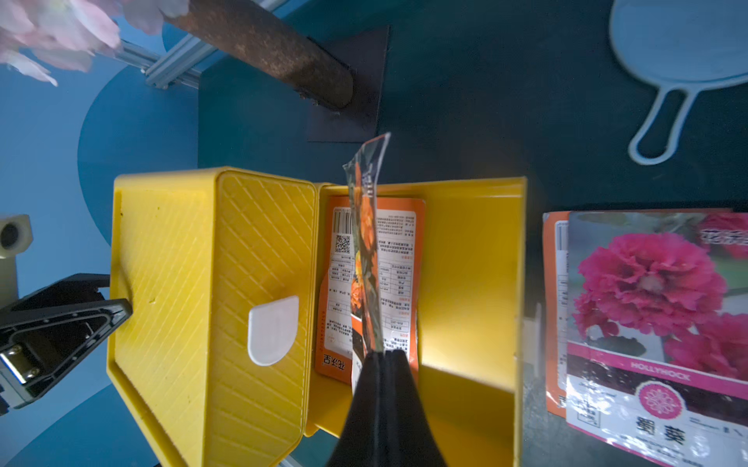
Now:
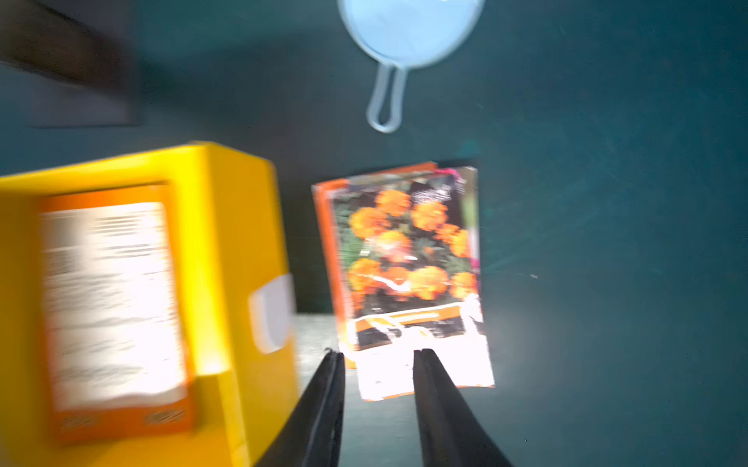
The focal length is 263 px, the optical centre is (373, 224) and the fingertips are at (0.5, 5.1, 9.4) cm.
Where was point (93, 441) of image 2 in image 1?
[337, 379]
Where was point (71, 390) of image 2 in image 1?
[335, 337]
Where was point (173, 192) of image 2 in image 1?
[426, 205]
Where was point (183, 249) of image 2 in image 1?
[428, 255]
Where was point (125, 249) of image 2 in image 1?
[386, 244]
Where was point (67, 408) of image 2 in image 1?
[331, 348]
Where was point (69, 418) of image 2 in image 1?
[329, 356]
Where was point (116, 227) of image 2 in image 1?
[382, 226]
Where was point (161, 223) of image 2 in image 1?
[411, 229]
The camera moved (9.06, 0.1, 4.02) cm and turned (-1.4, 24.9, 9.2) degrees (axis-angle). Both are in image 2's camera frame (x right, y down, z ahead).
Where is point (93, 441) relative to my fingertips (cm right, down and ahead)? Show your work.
In image 1: (337, 379)
Lens distortion: small
With the camera's turn undone = (337, 379) rotated by (1.4, -24.9, -9.2) degrees = (238, 407)
Disparity in x = 238 - 93 = 145 px
Pixels from centre = 238 - 373 = -135 px
Depth = (focal length * move right - pixels from centre * move ahead) / disparity = (263 * 9.06 - (-135) * 4.02) / 145 = (2382.78 - (-542.7)) / 145 = 2925.48 / 145 = 20.2 cm
Right of the camera ≈ -21.5 cm
Down from the camera ≈ 15.7 cm
From the fingertips = (right, down, depth) - fingertips = (-21.5, 15.7, 20.2) - (0.5, 5.1, 9.4) = (-22.0, 10.6, 10.8) cm
Between the fingers? no
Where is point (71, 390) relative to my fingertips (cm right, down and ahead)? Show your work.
In image 1: (335, 337)
Lens distortion: small
With the camera's turn undone = (335, 337) rotated by (1.4, -24.9, -9.2) degrees = (226, 362)
Disparity in x = 226 - 71 = 155 px
Pixels from centre = 226 - 373 = -147 px
Depth = (focal length * move right - pixels from centre * move ahead) / disparity = (263 * 9.06 - (-147) * 4.02) / 155 = (2382.78 - (-590.94)) / 155 = 2973.72 / 155 = 19.2 cm
Right of the camera ≈ -22.1 cm
Down from the camera ≈ 11.4 cm
From the fingertips = (right, down, depth) - fingertips = (-22.1, 11.4, 19.2) - (0.5, 5.1, 9.4) = (-22.6, 6.3, 9.8) cm
Between the fingers? no
